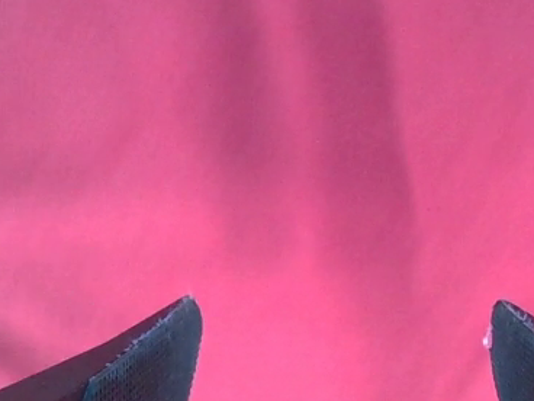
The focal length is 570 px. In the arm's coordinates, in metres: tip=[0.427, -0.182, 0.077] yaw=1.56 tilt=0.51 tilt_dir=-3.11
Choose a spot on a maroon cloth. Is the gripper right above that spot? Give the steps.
Maroon cloth: at (353, 115)
Where the gripper would land: (349, 240)
Gap right in the image ~ 0.002 m
Gap up in the image ~ 0.045 m
Image right, in the arm's axes = (cos(yaw), sin(yaw)) = (cos(1.56), sin(1.56)) = (0.011, 1.000)
Image up, in the arm's axes = (-sin(yaw), cos(yaw)) = (-1.000, 0.011)
Move = gap right * image right + gap up * image up = 0.002 * (0.011, 1.000) + 0.045 * (-1.000, 0.011) = (-0.045, 0.002) m
Target = tip + move = (0.427, -0.182) + (-0.045, 0.002) = (0.382, -0.180) m
Distance to move = sqrt((-0.045)**2 + 0.002**2) = 0.045 m
Lined up (within 0.02 m)? 0.045 >= 0.02, so no
